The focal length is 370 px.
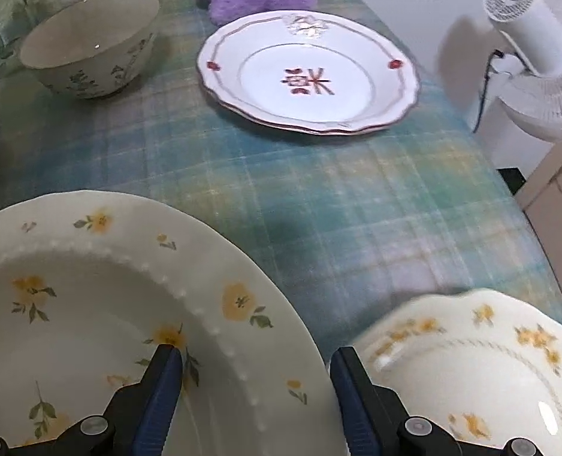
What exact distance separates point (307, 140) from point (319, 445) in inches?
8.66

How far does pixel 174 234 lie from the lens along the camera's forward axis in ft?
0.397

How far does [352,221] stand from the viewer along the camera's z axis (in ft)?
0.776

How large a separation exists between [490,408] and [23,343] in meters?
0.244

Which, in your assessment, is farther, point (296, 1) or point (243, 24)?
point (296, 1)

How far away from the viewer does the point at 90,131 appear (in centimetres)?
26.8

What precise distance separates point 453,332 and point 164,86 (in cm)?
29.1

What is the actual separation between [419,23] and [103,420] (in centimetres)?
72.4

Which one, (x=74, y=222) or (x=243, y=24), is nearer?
(x=74, y=222)

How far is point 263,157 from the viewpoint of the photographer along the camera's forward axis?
0.260 metres

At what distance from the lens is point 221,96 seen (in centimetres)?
24.6

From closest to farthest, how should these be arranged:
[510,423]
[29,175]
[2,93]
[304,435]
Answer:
[304,435]
[510,423]
[29,175]
[2,93]

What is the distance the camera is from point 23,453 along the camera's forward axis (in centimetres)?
5.7

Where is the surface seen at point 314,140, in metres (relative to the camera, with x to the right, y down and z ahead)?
(0.026, -0.066, 0.271)

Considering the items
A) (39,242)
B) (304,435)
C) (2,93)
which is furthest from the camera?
(2,93)

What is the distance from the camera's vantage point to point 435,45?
0.627 m

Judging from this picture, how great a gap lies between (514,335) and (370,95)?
0.216 meters

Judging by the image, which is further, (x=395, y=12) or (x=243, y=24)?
(x=395, y=12)

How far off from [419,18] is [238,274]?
2.156 ft

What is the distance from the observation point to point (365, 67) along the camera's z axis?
0.309 meters

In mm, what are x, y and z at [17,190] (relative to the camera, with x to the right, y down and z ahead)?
(-206, -35, 237)

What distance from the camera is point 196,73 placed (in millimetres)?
308

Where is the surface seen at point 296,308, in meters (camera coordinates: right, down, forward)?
(0.009, 0.045, 0.205)
